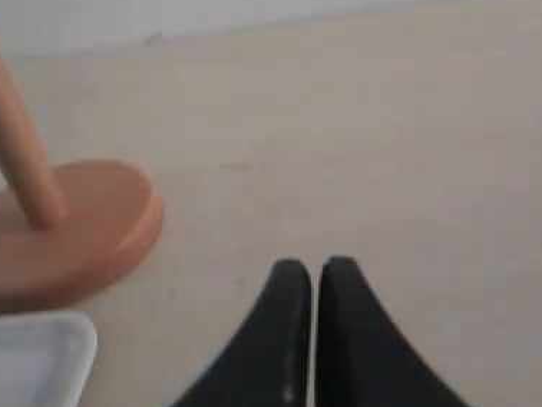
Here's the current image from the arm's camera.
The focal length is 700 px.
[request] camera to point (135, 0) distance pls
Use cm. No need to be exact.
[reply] Maybe 66 cm.
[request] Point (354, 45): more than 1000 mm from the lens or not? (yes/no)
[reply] no
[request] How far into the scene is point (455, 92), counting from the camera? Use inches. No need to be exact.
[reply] About 20 in from the camera.
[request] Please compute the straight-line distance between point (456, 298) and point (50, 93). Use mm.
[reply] Estimated: 441 mm.
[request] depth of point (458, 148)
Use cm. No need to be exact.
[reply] It's 45 cm away.
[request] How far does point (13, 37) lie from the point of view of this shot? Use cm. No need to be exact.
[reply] Depth: 70 cm.
